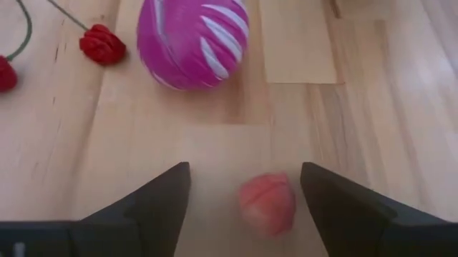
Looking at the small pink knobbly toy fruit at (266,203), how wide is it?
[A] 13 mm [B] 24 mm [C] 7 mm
B
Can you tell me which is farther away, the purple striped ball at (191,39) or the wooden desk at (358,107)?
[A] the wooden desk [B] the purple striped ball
A
